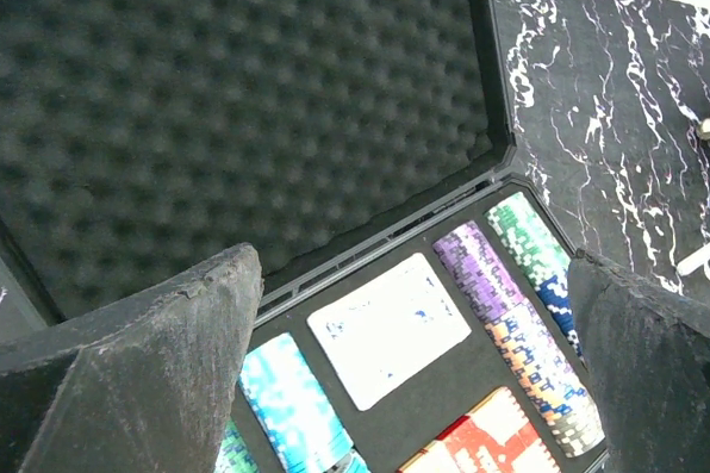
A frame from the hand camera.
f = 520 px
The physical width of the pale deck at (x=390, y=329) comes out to 8.8 centimeters.
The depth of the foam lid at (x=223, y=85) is 29.6 centimeters.
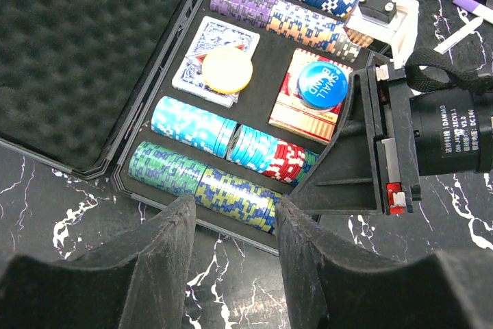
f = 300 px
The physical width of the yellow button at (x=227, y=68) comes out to 5.0 centimeters.
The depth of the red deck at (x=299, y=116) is 30.0 centimeters.
